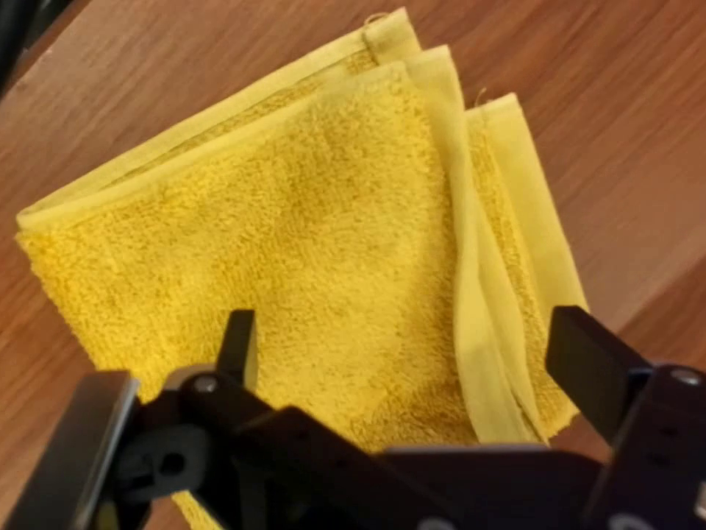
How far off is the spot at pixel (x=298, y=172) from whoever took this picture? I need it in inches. 7.8 inches or so.
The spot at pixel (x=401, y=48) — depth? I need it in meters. 0.199 meters, roughly.
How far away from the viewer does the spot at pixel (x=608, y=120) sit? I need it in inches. 9.1 inches, roughly.
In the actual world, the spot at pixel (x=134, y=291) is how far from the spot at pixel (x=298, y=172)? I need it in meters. Around 0.075 meters, point to point.
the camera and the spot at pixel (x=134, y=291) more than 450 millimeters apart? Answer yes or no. No.
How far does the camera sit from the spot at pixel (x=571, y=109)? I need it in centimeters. I'd estimate 22.6 centimeters.
